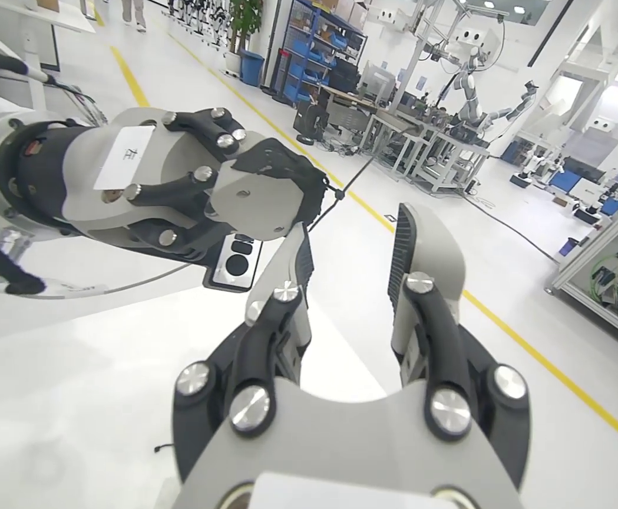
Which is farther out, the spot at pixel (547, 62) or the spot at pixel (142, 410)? spot at pixel (547, 62)
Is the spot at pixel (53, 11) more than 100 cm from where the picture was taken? Yes.
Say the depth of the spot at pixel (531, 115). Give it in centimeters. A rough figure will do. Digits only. 450
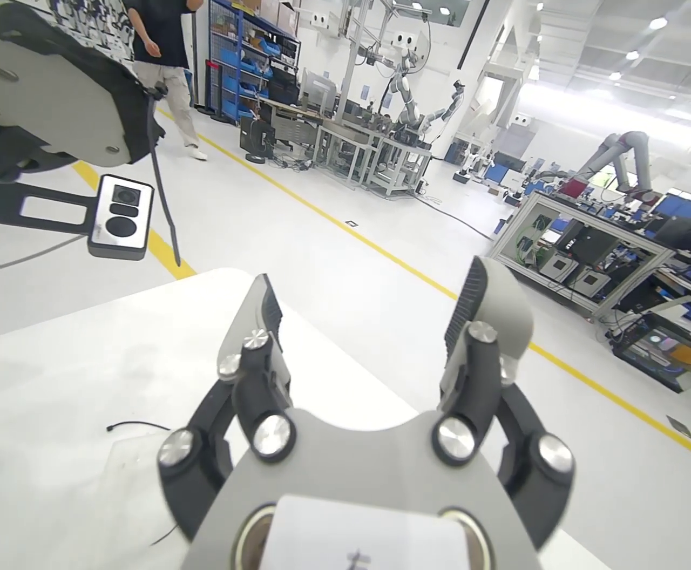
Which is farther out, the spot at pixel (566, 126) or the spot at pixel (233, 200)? spot at pixel (566, 126)
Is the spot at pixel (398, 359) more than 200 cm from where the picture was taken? No.
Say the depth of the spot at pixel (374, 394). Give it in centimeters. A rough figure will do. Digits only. 43
